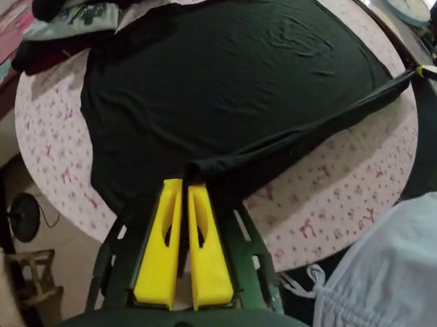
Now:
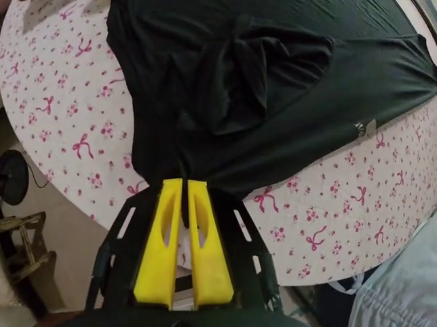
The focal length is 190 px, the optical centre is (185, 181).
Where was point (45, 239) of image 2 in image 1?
[54, 275]
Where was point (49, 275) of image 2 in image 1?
[55, 308]
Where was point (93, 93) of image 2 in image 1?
[73, 144]
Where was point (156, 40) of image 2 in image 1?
[107, 107]
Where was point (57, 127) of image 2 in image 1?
[53, 165]
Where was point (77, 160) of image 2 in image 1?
[63, 184]
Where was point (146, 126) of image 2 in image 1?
[100, 161]
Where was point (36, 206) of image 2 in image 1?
[46, 243]
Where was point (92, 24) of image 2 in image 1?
[73, 97]
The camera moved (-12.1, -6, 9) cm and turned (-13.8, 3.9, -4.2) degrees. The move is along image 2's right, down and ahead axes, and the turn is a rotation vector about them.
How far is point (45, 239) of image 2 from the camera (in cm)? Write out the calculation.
Match in image 1: (54, 275)
Lens distortion: too large to triangulate
Estimated depth ≈ 100.8 cm
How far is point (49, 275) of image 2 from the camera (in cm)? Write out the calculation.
Match in image 1: (55, 308)
Lens distortion: too large to triangulate
Estimated depth ≈ 103.3 cm
